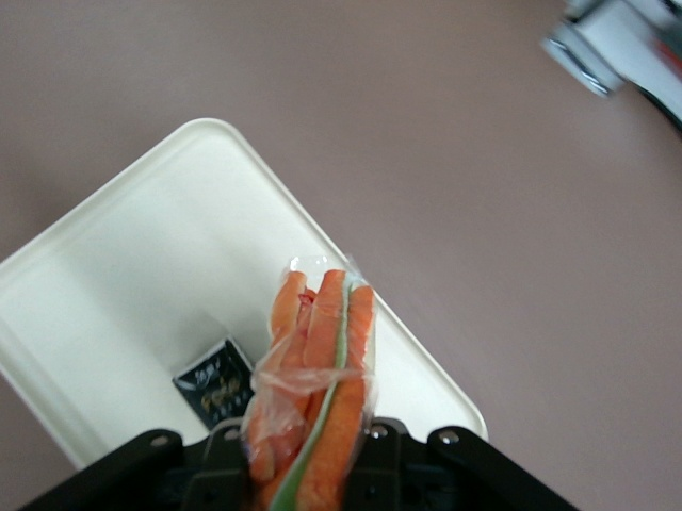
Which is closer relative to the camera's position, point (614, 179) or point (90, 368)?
point (90, 368)

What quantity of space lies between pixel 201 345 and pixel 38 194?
193mm

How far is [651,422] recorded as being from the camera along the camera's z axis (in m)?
0.366

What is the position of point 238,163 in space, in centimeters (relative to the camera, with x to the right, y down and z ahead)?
(-9.5, -8.2, 36.4)

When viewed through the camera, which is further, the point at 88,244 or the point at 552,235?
the point at 552,235

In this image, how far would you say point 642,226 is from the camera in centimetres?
38.6

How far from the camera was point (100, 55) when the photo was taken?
369mm

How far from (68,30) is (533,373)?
521 millimetres

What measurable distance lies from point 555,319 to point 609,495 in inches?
6.21

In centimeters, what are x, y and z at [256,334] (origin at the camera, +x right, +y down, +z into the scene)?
(-7.6, 6.7, 34.9)

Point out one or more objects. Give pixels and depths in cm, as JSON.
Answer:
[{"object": "small black packet", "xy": [214, 382], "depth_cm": 31.9}, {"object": "sandwich", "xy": [314, 374], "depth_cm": 11.7}, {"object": "tray", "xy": [139, 277], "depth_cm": 34.7}]

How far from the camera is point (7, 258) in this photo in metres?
0.338

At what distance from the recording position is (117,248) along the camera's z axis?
1.144ft

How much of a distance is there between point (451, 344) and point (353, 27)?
310 mm

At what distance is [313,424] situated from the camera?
0.106 metres

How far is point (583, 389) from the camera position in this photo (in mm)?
365

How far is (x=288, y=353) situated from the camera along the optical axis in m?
0.125

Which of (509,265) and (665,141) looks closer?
(509,265)
